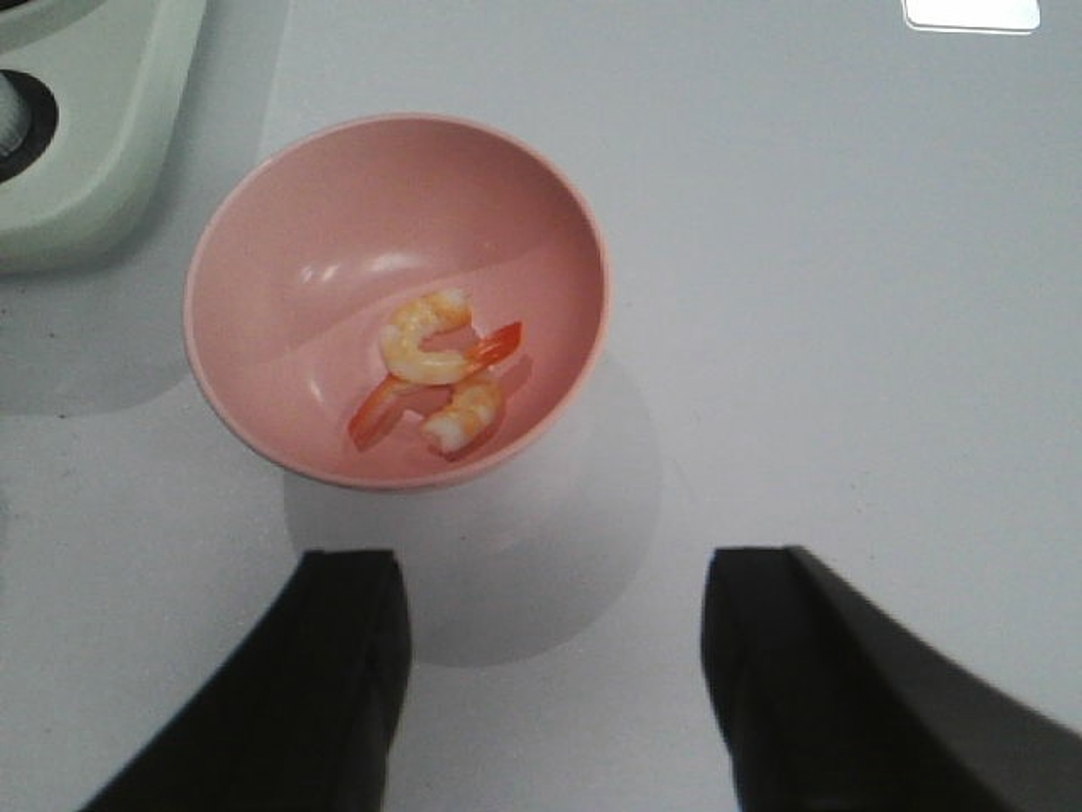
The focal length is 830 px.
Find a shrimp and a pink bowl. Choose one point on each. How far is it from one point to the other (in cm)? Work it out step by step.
Shrimp: pixel (452, 427), depth ~ 28.8 cm
Pink bowl: pixel (377, 212), depth ~ 31.2 cm
Gap in the image plane ~ 8.5 cm
Depth gap = 31.2 - 28.8 = 2.4 cm
Total distance = sqrt(gap in the image plane**2 + depth gap**2) = sqrt(8.5**2 + 2.4**2) = 8.8 cm
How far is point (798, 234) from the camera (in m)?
0.347
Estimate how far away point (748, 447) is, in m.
0.310
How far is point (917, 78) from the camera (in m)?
0.380
